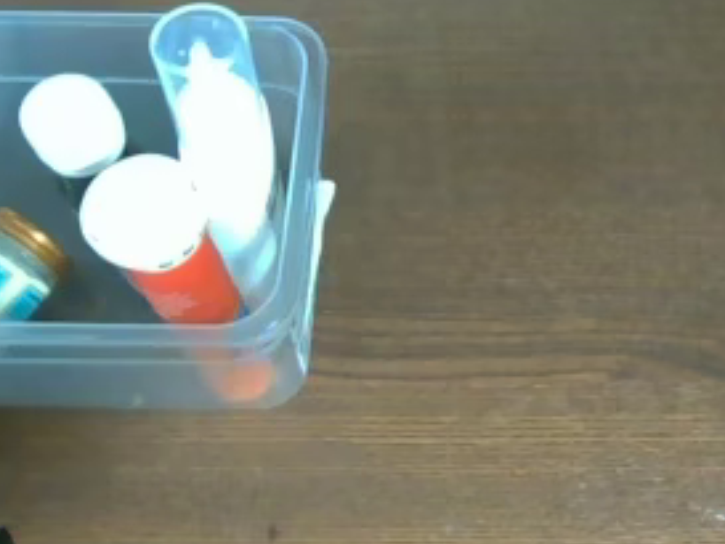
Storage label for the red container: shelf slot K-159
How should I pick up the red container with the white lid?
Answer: Grip it gently around its sides and lift it straight up, rather than pulling on the lid, which might come off.
How far does the camera sit from point (654, 25)? Tell me briefly.
Answer: About 17.5 inches from the camera.
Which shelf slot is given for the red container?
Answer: The red container should go in shelf slot K-159.
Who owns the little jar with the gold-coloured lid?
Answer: Can't tell from the photo.
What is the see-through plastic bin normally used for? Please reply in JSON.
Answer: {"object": "see-through plastic bin", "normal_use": "storing and carrying small items"}
